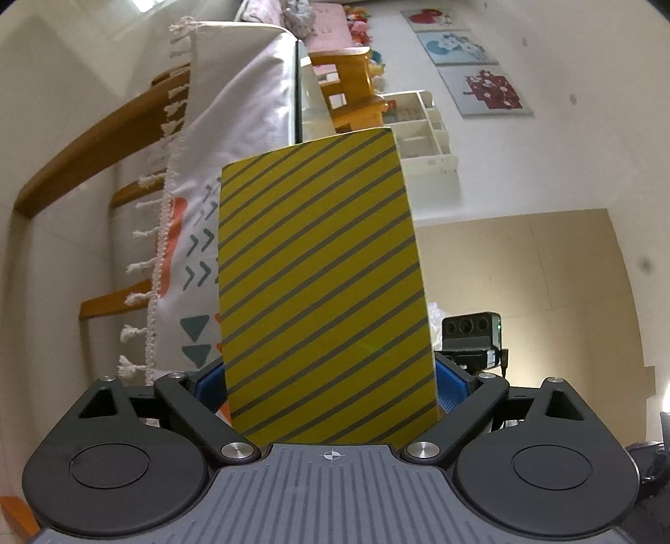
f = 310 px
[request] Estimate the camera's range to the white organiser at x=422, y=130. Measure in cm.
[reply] 170 cm
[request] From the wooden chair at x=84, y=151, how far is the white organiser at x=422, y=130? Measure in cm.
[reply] 180 cm
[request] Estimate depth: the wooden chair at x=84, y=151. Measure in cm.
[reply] 38 cm
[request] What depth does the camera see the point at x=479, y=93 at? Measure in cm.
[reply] 176 cm
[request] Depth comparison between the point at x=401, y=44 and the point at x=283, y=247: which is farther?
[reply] the point at x=401, y=44
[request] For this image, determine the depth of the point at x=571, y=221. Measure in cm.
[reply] 137 cm
